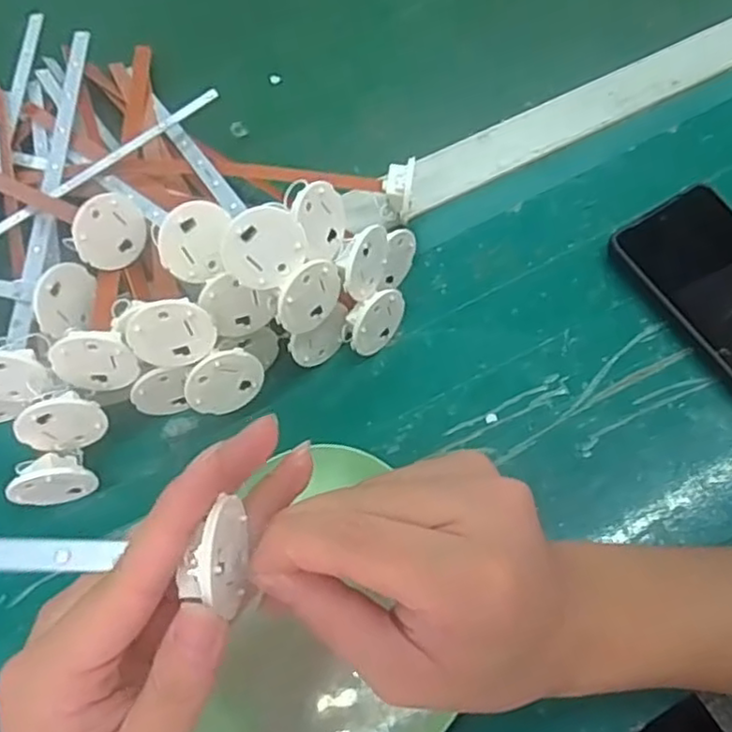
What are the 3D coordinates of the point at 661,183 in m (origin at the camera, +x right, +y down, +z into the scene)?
(0.188, -0.114, 0.403)

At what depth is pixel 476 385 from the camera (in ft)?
1.181

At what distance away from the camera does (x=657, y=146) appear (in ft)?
1.373

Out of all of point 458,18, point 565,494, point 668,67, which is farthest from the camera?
point 458,18

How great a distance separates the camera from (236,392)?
341mm

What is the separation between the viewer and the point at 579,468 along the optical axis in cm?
33.4

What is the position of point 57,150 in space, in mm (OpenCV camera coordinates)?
(-188, -132, 439)

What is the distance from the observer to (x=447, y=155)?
0.432 m

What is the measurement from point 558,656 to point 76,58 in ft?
1.589

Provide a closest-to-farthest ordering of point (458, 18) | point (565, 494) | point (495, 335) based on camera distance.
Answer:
point (565, 494) → point (495, 335) → point (458, 18)

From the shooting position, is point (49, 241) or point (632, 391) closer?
point (632, 391)

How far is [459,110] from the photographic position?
465mm

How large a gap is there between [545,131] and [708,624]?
12.87 inches

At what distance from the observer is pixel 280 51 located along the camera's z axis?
0.506 meters

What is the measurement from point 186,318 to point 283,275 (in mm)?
49

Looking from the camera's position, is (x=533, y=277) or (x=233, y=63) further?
(x=233, y=63)

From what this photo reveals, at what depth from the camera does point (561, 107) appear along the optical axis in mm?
447

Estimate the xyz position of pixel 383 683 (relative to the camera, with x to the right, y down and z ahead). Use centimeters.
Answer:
(0.7, 10.0, 20.1)

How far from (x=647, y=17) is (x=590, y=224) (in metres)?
0.199

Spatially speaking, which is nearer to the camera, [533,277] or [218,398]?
[218,398]

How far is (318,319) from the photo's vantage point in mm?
341

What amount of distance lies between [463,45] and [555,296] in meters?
0.224

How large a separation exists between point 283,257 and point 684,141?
284 mm
